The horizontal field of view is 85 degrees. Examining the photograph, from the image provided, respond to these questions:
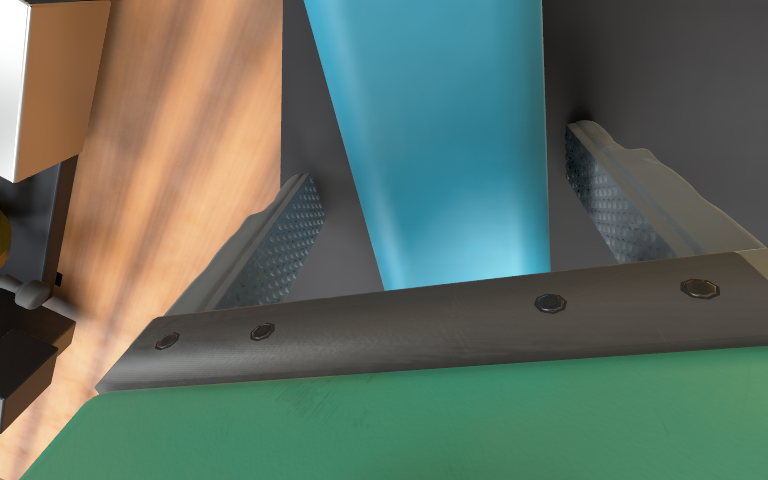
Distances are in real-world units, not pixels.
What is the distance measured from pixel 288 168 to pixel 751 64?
0.622 ft

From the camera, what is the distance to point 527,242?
12.8 cm

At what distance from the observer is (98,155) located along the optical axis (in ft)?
1.143

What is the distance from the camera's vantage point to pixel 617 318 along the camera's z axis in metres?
0.060

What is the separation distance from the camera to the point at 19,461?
2.138ft

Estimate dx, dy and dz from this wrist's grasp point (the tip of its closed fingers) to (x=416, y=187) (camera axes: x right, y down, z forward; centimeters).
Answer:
(-1.3, 1.3, -6.1)

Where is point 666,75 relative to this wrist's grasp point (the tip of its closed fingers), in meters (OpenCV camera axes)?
(0.080, -0.031, -0.031)

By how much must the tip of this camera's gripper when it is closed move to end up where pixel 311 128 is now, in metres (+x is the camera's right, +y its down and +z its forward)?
(-0.054, -0.021, 0.002)

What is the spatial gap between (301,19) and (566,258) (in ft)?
0.511

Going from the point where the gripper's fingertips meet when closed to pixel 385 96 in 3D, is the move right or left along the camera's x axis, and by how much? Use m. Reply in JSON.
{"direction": "left", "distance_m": 0.022}

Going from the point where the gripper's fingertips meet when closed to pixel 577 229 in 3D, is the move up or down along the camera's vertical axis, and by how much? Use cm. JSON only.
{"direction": "down", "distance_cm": 2.3}

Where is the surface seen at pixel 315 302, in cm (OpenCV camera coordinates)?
(-1.3, 1.2, 8.1)

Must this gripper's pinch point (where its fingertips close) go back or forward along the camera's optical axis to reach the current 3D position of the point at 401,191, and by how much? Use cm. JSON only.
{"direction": "back", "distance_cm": 6.0}

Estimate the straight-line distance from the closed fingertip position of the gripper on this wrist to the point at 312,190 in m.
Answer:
0.054

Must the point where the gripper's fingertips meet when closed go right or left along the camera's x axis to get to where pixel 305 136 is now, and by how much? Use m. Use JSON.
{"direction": "left", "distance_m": 0.057}

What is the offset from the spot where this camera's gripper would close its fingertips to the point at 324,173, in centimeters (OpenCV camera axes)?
(-4.9, -0.3, 1.1)

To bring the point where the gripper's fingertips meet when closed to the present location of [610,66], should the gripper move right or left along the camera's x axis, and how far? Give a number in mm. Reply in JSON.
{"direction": "right", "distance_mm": 60}

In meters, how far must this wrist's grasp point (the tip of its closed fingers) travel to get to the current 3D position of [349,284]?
0.075

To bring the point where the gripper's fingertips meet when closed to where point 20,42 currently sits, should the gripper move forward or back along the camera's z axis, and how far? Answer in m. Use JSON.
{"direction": "forward", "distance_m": 0.041}
